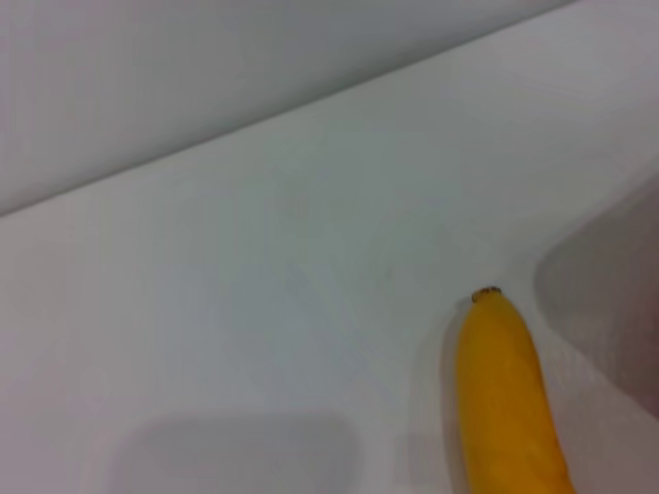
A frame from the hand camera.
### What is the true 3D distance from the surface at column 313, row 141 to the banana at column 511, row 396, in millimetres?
210 mm

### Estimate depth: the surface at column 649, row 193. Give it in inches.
14.8 in

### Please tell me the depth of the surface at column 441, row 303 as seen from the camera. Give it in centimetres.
33.2 cm

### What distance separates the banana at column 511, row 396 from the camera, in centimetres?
26.4 cm

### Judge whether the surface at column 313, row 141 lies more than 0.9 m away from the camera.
No

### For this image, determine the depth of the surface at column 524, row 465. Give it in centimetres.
24.7 cm

